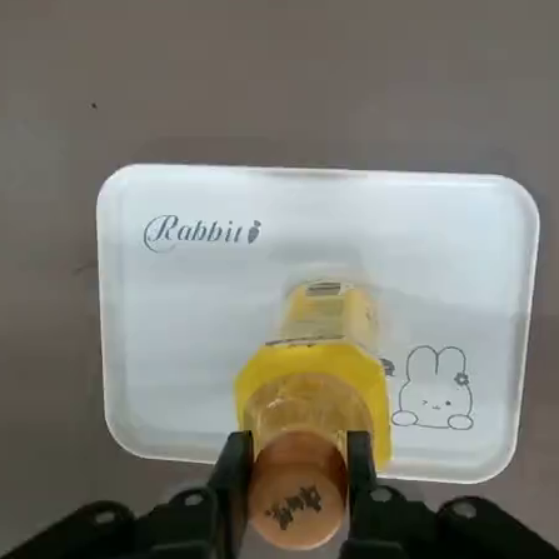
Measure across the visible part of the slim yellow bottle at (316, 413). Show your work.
True size: about 5.8 cm
Endpoints: (238, 423), (386, 405)
Size in the image = sqrt((386 - 238)^2 + (423 - 405)^2) = 149 px
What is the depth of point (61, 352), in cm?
37.4
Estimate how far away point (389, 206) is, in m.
0.333
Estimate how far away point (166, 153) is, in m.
0.343
